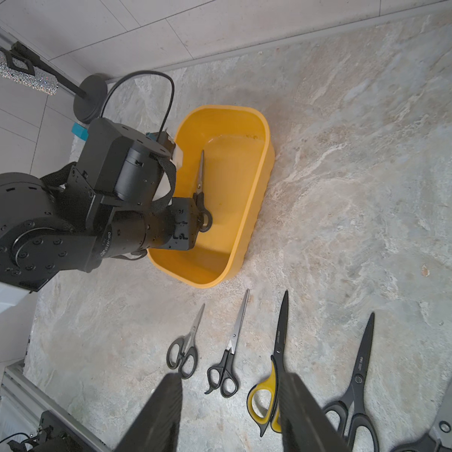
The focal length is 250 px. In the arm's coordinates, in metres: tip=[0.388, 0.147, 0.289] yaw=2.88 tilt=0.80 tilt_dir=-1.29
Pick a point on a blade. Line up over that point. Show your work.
Blade: at (365, 347)
Spot straight below the gripper: (328, 320)
Offset right in the picture ≈ 0.041 m
Offset up in the picture ≈ -0.027 m
Picture right, in the arm's axes = (cos(yaw), sin(yaw)) = (cos(2.88), sin(2.88)) = (-0.966, 0.259)
Picture up, in the arm's axes = (-sin(yaw), cos(yaw)) = (-0.259, -0.966)
Move = offset right × picture right + offset up × picture up = 0.041 × (-0.966, 0.259) + (-0.027) × (-0.259, -0.966) = (-0.033, 0.037) m
New position = tip + move = (0.388, 0.147) + (-0.033, 0.037) = (0.355, 0.184) m
Length of the move = √((-0.033)² + 0.037²) = 0.050 m
Lined up to begin with (within 0.02 m)? 0.050 ≥ 0.02, so no
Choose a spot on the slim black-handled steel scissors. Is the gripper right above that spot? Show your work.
Slim black-handled steel scissors: at (186, 341)
Spot straight below the gripper: (328, 320)
Offset right in the picture ≈ -0.233 m
Offset up in the picture ≈ -0.044 m
Picture right, in the arm's axes = (cos(yaw), sin(yaw)) = (cos(2.88), sin(2.88)) = (-0.966, 0.259)
Picture up, in the arm's axes = (-sin(yaw), cos(yaw)) = (-0.259, -0.966)
Move = offset right × picture right + offset up × picture up = -0.233 × (-0.966, 0.259) + (-0.044) × (-0.259, -0.966) = (0.236, -0.018) m
New position = tip + move = (0.388, 0.147) + (0.236, -0.018) = (0.624, 0.129) m
Length of the move = √(0.236² + (-0.018)²) = 0.237 m
Lined up (within 0.02 m)? 0.237 ≥ 0.02, so no
